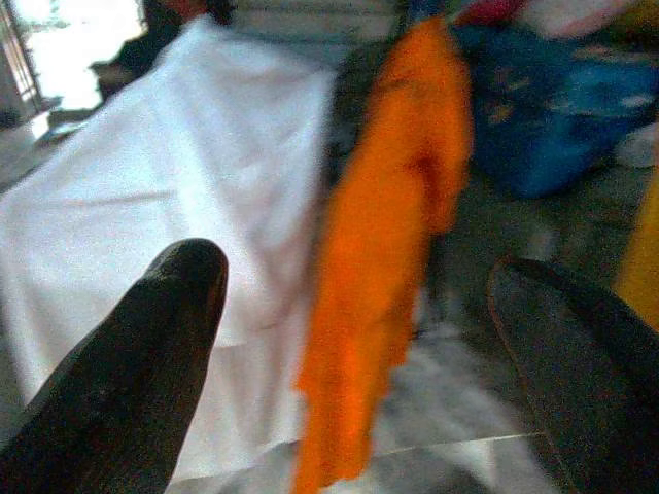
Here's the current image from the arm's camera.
Input: Which is further off, the spot at pixel (19, 253) or the spot at pixel (525, 334)?
Output: the spot at pixel (19, 253)
Input: how about the spot at pixel (632, 398), is it farther than 2.6 cm from the camera
Write 1 for yes and 0 for no.
Output: 1
Input: For this image, determine the depth of the spot at pixel (203, 103).
Output: 39.4 cm
Input: Check: the spot at pixel (78, 354) nearer than 11 cm to camera? Write 1 for yes and 0 for no.
Output: 1
Input: distance camera the spot at pixel (185, 332)
Output: 7.4 cm
